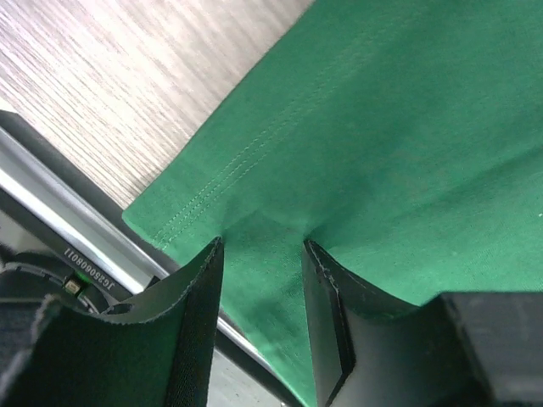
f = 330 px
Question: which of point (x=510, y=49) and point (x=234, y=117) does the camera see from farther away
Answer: point (x=234, y=117)

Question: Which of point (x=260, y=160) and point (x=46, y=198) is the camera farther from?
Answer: point (x=46, y=198)

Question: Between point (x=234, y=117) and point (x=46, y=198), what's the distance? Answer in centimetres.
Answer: 12.3

